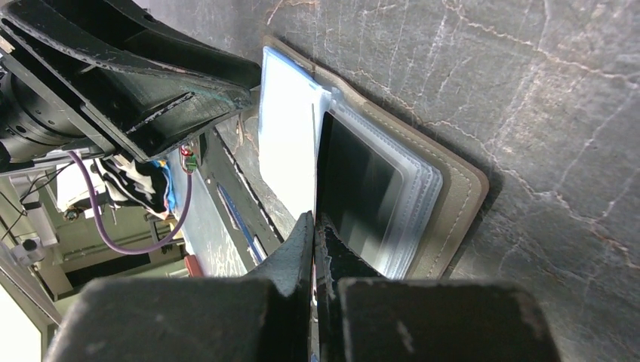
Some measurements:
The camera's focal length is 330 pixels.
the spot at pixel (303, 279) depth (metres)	0.075
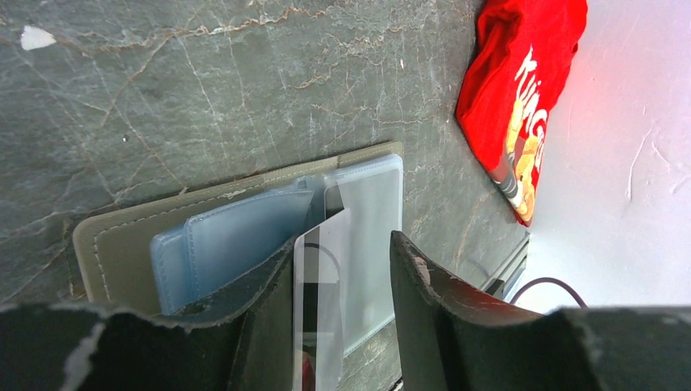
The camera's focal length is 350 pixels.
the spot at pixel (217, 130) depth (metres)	0.115
